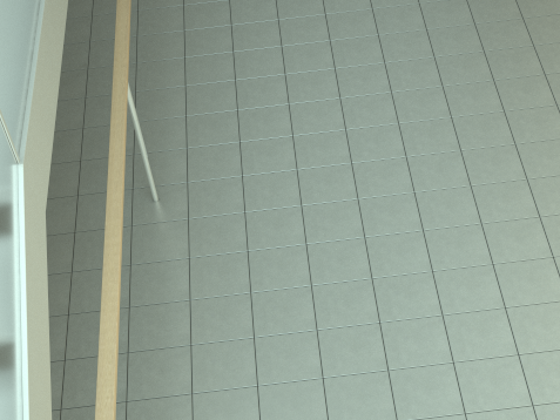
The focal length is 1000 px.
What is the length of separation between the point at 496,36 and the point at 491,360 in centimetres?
281

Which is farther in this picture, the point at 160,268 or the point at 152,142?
the point at 152,142

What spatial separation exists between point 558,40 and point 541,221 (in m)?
1.74

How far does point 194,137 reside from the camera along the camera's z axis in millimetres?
6407

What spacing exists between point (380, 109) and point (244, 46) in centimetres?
118

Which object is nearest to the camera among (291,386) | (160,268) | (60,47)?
(60,47)

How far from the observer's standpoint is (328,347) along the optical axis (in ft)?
16.3

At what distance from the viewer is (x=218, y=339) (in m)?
5.10

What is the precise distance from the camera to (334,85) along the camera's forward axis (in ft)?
21.9

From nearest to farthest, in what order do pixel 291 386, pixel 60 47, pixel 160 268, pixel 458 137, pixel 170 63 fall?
pixel 60 47
pixel 291 386
pixel 160 268
pixel 458 137
pixel 170 63

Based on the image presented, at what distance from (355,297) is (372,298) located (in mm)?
93

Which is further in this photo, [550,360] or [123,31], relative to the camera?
[123,31]

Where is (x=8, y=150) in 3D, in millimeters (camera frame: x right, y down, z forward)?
(-891, -178, 3488)

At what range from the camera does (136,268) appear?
557 cm

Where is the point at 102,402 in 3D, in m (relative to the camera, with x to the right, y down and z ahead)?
(-0.67, 0.72, 3.75)

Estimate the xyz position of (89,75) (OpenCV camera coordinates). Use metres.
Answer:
(-1.24, -0.84, 7.03)

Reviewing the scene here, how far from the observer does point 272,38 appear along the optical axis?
7.15 meters

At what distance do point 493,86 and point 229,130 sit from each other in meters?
1.67

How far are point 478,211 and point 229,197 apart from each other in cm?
142

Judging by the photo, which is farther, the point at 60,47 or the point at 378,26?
the point at 378,26

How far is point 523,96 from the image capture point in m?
6.39

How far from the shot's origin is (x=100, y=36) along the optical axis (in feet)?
24.2

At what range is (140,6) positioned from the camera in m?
7.62
